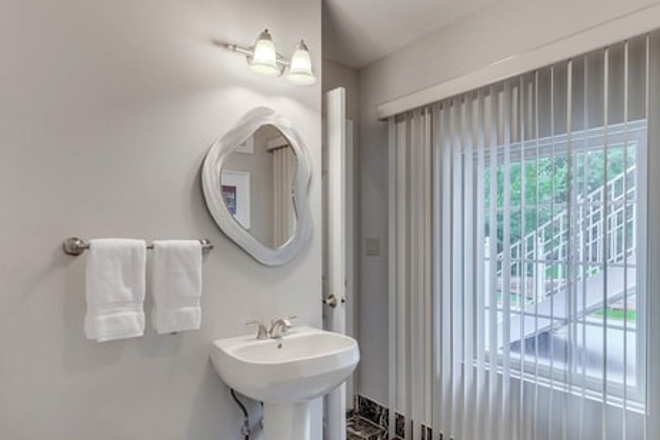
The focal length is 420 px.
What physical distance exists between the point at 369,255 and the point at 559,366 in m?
1.40

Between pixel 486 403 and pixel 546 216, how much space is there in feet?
3.20

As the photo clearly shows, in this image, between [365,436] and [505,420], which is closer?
[505,420]

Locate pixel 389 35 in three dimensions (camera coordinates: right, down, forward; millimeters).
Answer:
(358, -1084, 2536)

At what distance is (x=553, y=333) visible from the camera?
5.79 feet

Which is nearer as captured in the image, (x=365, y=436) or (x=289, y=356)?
(x=289, y=356)

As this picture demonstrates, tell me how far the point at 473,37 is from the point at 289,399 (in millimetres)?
1976

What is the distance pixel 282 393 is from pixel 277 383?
5cm

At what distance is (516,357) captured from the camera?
6.26 feet

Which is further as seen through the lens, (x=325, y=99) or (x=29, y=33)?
(x=325, y=99)

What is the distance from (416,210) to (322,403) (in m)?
1.18

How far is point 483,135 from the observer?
2087 mm

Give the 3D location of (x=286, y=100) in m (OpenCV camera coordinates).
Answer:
(-0.19, -0.54, 1.99)

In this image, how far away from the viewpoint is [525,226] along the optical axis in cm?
190

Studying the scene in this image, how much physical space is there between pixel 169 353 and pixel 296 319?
1.86ft

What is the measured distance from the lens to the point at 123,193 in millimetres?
1583

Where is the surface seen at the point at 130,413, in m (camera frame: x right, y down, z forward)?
(-0.71, 0.70, 1.55)

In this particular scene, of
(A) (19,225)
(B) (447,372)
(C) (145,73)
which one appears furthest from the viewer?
(B) (447,372)

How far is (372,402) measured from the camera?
9.13 feet

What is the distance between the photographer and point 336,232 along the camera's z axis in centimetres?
216

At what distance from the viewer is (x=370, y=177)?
2.85m

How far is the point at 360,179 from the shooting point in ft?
9.59

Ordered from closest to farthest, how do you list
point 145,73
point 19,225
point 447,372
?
point 19,225, point 145,73, point 447,372
